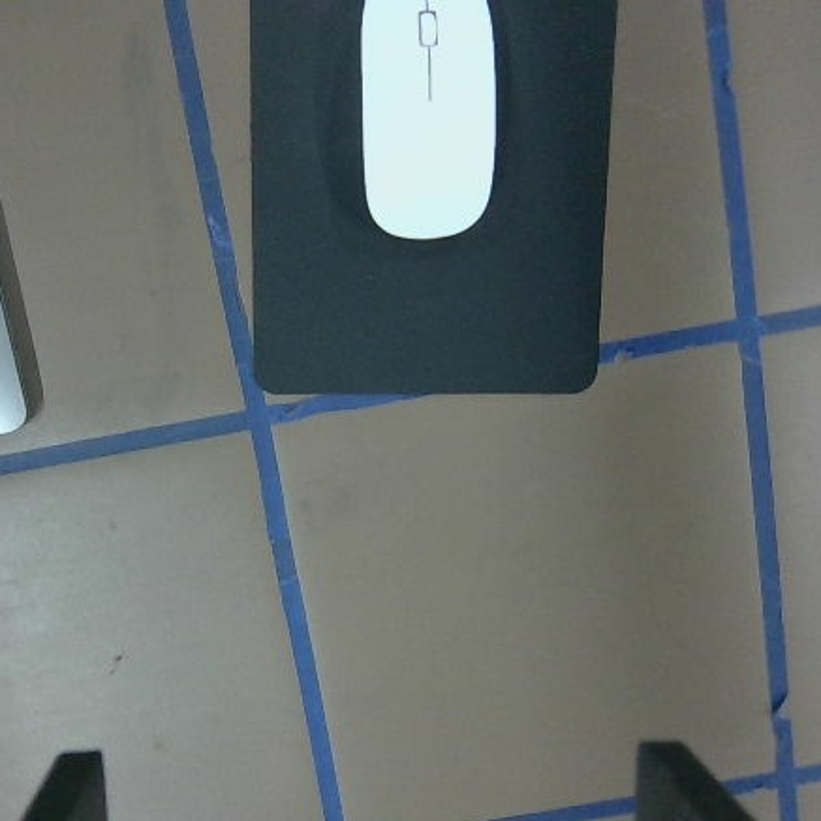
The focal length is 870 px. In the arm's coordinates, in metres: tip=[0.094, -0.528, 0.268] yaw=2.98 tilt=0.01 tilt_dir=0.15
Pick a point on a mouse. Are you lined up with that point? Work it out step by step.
Mouse: pixel (429, 57)
Where the gripper would land: (330, 504)
Gap right in the image: about 0.045 m
Gap up in the image: about 0.202 m
Image right, in the arm's axes = (cos(yaw), sin(yaw)) = (cos(2.98), sin(2.98)) = (-0.987, 0.161)
Image up, in the arm's axes = (-sin(yaw), cos(yaw)) = (-0.161, -0.987)
Move = gap right * image right + gap up * image up = 0.045 * (-0.987, 0.161) + 0.202 * (-0.161, -0.987) = (-0.077, -0.192) m
Goal = tip + move = (0.094, -0.528) + (-0.077, -0.192) = (0.017, -0.720) m
Length of the move = sqrt((-0.077)^2 + (-0.192)^2) = 0.207 m
Lined up (within 0.02 m)? 0.207 >= 0.02, so no
